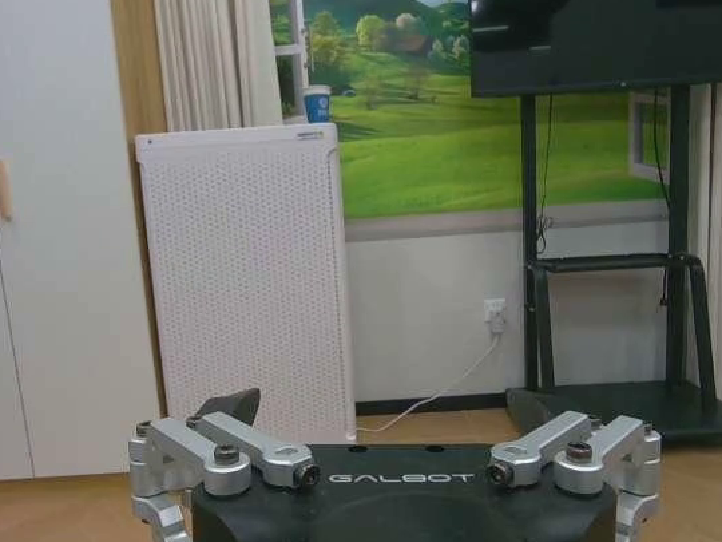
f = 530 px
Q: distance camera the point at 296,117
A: approx. 6.2 feet
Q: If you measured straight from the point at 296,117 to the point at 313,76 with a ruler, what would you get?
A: approx. 0.5 feet
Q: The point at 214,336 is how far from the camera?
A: approx. 5.0 feet
